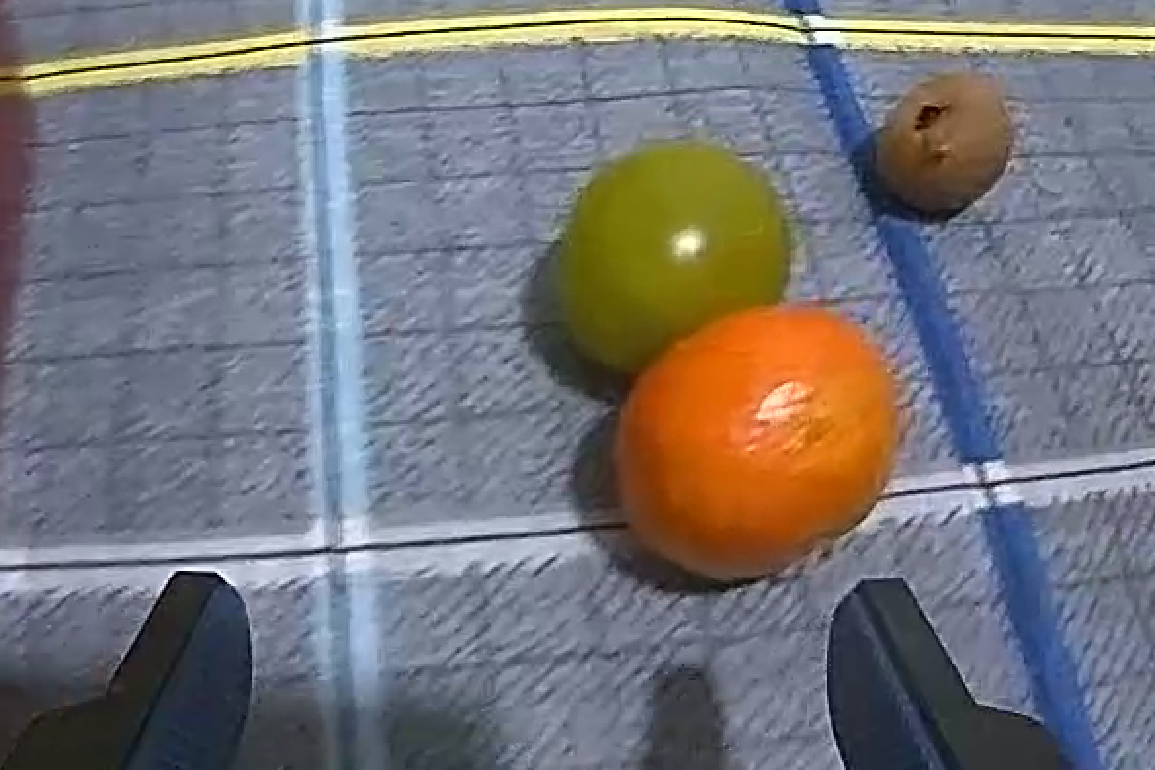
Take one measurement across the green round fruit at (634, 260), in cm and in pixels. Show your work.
True size: about 3.6 cm
Edges: (557, 299), (772, 192)
Size in the image = sqrt((772 - 557)^2 + (299 - 192)^2) = 240 px
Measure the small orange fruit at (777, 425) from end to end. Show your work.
True size: about 4.0 cm
Edges: (625, 515), (883, 364)
Size in the image = sqrt((883 - 625)^2 + (515 - 364)^2) = 299 px
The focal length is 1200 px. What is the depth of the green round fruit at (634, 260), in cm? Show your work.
Distance from the camera = focal length * true size / size in the image = 1200 * 3.6 / 240 = 18.0 cm
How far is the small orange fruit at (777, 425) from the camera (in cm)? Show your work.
Distance from the camera = focal length * true size / size in the image = 1200 * 4.0 / 299 = 16.1 cm
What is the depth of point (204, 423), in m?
0.19
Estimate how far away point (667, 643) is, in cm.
16.7
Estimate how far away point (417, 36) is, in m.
0.24
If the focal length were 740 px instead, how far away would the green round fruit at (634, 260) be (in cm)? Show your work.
Distance from the camera = focal length * true size / size in the image = 740 * 3.6 / 240 = 11.1 cm
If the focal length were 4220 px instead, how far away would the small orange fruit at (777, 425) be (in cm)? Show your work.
Distance from the camera = focal length * true size / size in the image = 4220 * 4.0 / 299 = 56.5 cm
